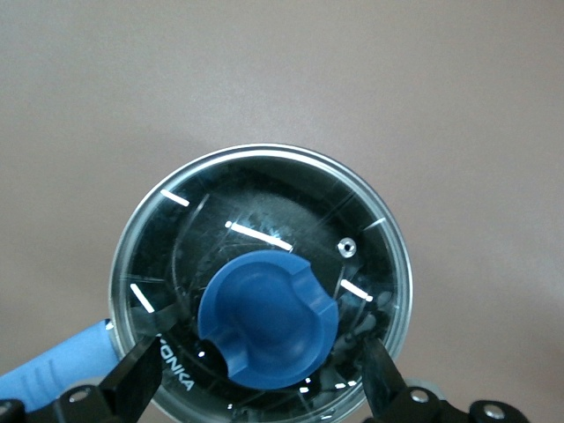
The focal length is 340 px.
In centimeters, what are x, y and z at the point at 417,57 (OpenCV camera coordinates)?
(11.1, -13.2, 28.3)

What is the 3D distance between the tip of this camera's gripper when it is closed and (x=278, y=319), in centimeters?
2.1

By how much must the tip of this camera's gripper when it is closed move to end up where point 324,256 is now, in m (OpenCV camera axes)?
(0.035, -0.036, 0.050)

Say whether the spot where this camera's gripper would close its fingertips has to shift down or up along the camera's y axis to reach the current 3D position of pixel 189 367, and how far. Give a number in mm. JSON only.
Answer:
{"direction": "down", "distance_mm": 22}

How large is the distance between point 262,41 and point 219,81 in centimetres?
4.7

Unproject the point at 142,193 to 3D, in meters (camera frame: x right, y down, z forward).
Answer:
(-0.113, -0.017, 0.270)

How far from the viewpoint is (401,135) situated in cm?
28.4

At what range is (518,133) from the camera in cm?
29.1

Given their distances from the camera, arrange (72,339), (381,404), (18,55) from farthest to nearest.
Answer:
(18,55)
(72,339)
(381,404)

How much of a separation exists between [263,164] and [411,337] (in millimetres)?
202

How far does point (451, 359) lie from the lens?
0.293 metres

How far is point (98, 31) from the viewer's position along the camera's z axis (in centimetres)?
26.3

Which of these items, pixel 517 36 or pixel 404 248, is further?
pixel 517 36

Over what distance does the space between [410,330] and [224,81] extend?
0.257 metres

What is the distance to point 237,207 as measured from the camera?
0.211 metres

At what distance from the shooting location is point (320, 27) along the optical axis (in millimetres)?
276

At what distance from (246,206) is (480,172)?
0.209 meters

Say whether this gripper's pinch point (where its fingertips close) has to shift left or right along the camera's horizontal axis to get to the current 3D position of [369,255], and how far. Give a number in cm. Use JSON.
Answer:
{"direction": "right", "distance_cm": 6.1}

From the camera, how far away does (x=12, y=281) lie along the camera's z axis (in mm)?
264

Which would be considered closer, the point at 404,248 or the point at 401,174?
the point at 404,248

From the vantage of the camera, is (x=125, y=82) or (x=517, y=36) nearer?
(x=125, y=82)

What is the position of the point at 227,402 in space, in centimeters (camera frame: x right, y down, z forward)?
(-3.3, 10.7, 19.4)

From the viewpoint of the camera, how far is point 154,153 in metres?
0.270

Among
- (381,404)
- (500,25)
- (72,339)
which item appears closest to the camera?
(381,404)

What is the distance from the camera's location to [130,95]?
0.267 m

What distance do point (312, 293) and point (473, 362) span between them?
23.0 cm

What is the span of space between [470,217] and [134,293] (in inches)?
10.48
